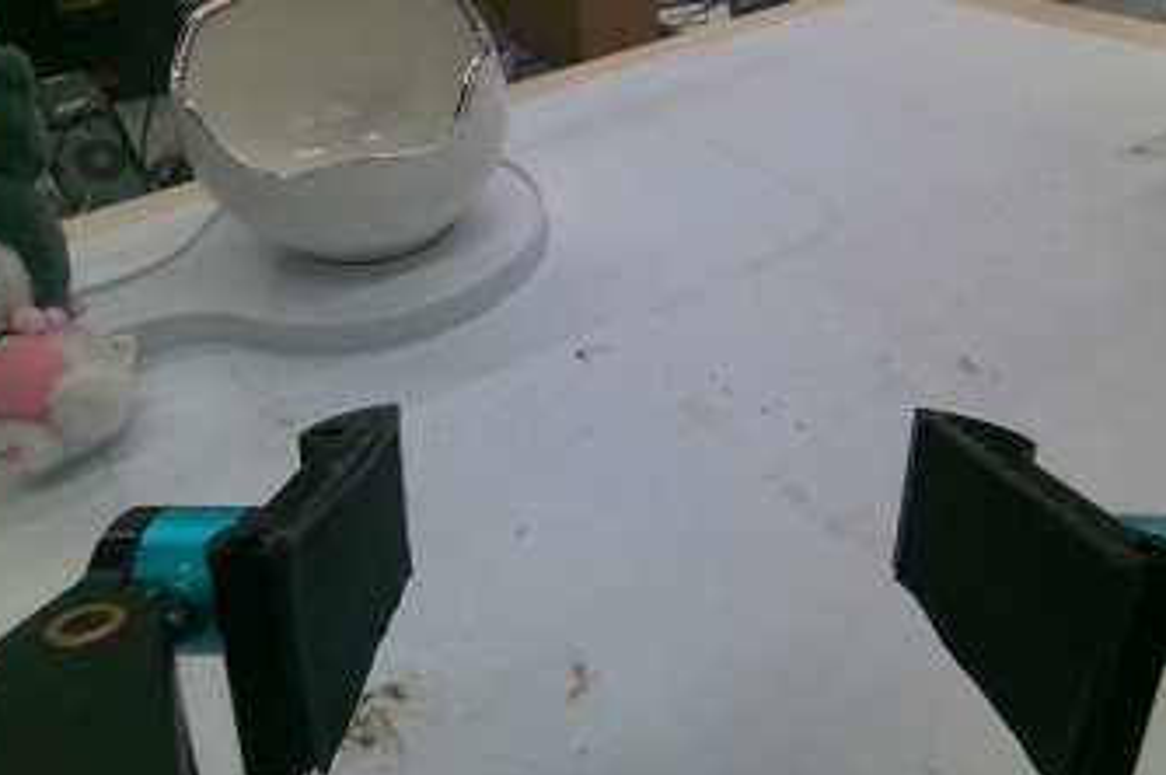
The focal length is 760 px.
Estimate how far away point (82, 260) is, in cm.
37.2
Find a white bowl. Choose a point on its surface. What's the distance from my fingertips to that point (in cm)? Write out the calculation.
Where the fingertips would meet: pixel (648, 461), depth ≈ 11.2 cm
White bowl: pixel (336, 96), depth ≈ 35.7 cm
Ahead = object depth - fingertip depth = 35.7 - 11.2 = 24.5 cm
Right of the fingertips ≈ -12.4 cm
Down from the fingertips ≈ -15.9 cm
Straight-line distance = √(ahead² + right² + down²) = √(24.5² + (-12.4)² + (-15.9)²) = 31.7 cm
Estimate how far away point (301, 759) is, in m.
0.072
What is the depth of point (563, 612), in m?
0.212
